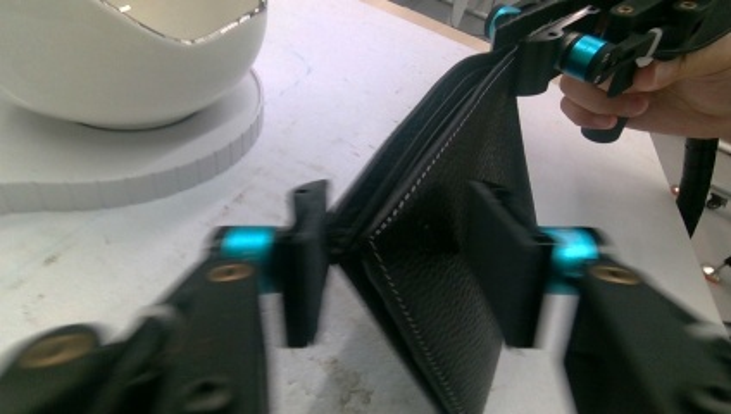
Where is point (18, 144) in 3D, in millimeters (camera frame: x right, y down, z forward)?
(-145, -26, 155)

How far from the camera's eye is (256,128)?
0.215 m

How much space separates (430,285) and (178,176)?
13.2 centimetres

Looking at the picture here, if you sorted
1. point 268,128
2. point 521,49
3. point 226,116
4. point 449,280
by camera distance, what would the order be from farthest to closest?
point 268,128, point 226,116, point 521,49, point 449,280

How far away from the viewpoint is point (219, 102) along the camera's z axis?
211 millimetres

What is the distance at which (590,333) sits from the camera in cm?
6.4

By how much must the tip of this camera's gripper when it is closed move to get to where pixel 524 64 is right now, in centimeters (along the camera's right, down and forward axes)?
(5.0, -6.0, 2.5)

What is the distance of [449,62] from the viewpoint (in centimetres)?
38.0

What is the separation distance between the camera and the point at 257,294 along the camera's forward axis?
0.214 ft

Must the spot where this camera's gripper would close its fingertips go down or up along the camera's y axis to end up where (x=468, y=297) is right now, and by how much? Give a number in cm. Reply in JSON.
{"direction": "down", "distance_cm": 2.0}

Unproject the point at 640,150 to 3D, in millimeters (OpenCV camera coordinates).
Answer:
(258, -53, 349)

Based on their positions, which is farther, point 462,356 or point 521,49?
point 521,49

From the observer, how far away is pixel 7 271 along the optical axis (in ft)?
0.434

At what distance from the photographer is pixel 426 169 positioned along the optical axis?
94 mm

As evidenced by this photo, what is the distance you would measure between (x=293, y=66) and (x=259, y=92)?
0.238 ft

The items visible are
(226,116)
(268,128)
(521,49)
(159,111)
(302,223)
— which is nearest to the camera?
(302,223)

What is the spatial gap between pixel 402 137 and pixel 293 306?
0.170ft

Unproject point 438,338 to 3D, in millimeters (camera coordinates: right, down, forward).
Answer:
(19, 34, 97)

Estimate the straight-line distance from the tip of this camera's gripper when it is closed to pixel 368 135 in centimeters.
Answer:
14.7

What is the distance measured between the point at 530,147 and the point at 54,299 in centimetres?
30.3

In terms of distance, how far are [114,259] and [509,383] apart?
165 millimetres

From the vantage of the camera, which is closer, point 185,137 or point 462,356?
point 462,356

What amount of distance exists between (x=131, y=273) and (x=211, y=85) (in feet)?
0.276

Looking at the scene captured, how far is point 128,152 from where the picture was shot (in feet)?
0.548

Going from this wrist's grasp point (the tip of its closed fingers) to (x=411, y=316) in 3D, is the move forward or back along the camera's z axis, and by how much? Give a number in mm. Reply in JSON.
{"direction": "back", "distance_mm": 24}

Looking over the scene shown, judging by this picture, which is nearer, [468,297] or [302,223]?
[302,223]

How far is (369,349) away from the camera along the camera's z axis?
14.7cm
